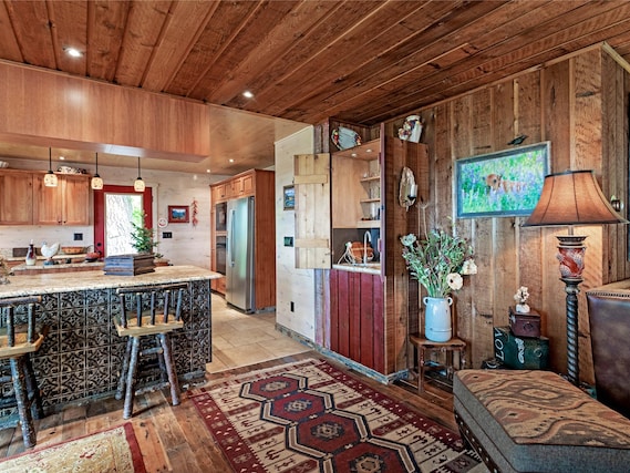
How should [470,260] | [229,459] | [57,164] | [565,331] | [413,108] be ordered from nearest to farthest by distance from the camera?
[229,459] < [565,331] < [470,260] < [413,108] < [57,164]

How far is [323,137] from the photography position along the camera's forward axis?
3.65 m

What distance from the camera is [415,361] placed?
3122mm

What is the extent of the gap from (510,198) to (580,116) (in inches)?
25.6

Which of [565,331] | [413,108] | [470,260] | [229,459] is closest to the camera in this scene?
[229,459]

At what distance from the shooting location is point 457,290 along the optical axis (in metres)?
2.99

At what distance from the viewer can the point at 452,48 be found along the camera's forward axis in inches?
87.6

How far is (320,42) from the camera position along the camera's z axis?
2.15m

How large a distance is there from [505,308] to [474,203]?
862 millimetres

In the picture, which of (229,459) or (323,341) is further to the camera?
(323,341)

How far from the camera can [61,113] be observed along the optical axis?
2.46 m

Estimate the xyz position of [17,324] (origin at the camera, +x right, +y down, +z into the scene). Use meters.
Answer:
(-2.05, 0.60, 2.29)

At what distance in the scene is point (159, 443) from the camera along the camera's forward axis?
2053 mm

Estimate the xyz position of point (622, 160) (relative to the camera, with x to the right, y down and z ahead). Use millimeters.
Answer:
(2171, -540, 2416)

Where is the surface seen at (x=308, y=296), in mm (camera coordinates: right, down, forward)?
(-78, 690, 3902)

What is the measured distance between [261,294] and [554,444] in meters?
4.47

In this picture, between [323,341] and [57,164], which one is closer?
[323,341]

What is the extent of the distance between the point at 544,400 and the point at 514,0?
2001mm

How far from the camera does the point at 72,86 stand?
248cm

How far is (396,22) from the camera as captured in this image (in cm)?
194

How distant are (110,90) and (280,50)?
1434 mm

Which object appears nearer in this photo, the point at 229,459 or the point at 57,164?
the point at 229,459

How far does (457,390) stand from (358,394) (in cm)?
100
